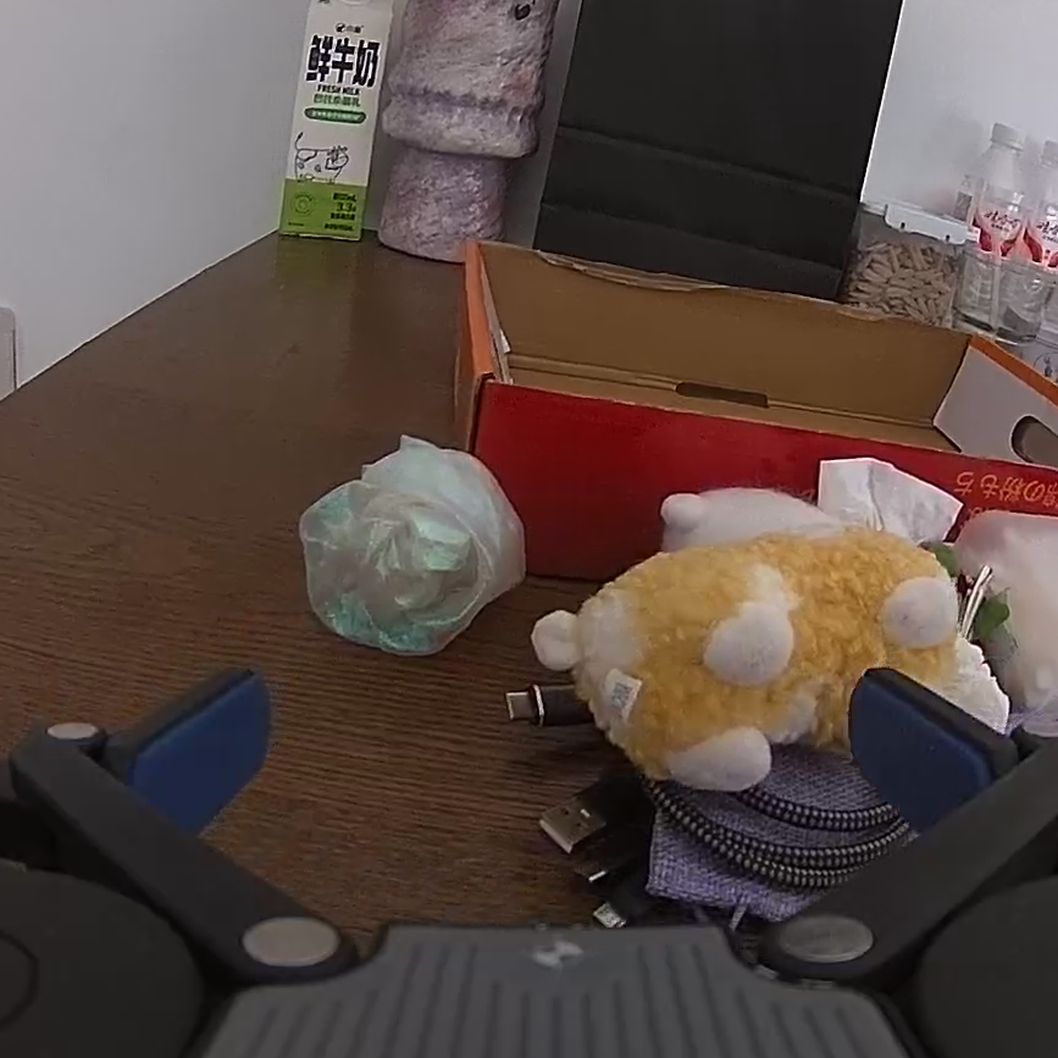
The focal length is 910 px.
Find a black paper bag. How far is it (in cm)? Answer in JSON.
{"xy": [721, 99], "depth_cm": 68.2}
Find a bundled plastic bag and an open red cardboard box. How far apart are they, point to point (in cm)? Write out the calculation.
Bundled plastic bag: at (416, 550), depth ≈ 25.2 cm
Open red cardboard box: at (654, 477), depth ≈ 30.9 cm
Difference across the image ≈ 7.5 cm
Depth difference = 30.9 - 25.2 = 5.7 cm
Total distance = √(difference across the image² + depth difference²) = √(7.5² + 5.7²) = 9.4 cm
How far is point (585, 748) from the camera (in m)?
0.249
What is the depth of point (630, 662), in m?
0.200
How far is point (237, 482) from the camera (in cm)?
35.0
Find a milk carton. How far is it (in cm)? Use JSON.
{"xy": [337, 111], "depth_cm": 71.2}
